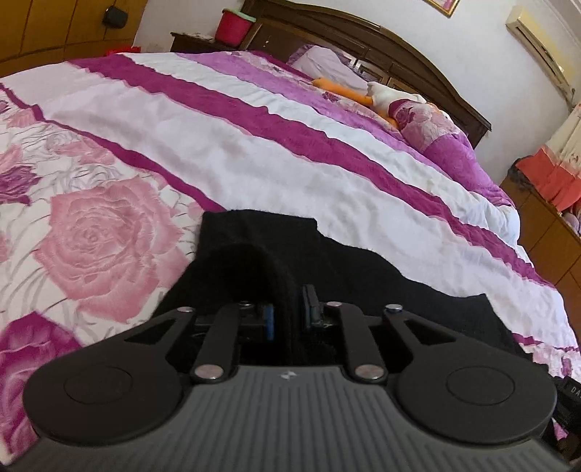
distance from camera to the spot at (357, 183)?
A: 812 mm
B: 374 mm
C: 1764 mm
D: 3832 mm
B
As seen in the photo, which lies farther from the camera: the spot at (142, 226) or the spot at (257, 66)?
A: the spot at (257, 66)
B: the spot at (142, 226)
A
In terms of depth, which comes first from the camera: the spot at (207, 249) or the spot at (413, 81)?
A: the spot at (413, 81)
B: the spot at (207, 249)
B
